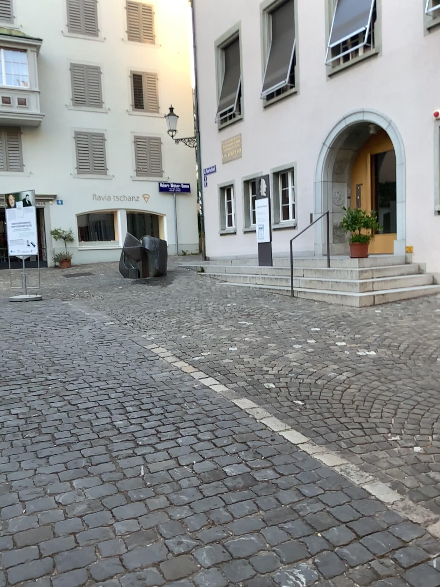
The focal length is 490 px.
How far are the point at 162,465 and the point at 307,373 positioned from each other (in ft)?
6.54

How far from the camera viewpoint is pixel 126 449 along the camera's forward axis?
300cm

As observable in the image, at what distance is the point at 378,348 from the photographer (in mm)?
4926

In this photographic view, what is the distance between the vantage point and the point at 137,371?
185 inches

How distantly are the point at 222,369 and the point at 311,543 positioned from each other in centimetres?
257

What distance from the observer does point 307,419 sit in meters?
3.52

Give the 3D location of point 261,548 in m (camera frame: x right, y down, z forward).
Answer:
(0.18, 1.11, 2.07)

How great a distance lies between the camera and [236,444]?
3.10 metres

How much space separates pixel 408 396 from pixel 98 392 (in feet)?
8.31

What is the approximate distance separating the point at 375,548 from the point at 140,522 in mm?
1057

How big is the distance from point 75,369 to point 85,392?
0.74 m

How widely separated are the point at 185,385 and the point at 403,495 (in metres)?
2.21

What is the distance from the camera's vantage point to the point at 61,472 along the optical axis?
2719 mm

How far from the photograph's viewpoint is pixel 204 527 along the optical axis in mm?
2227

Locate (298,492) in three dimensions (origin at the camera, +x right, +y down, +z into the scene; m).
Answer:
(0.41, 1.07, 2.53)

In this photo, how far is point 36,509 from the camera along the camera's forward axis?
2.37m

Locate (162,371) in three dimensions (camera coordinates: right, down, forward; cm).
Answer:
(-54, 81, 470)

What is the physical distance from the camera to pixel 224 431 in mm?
3311
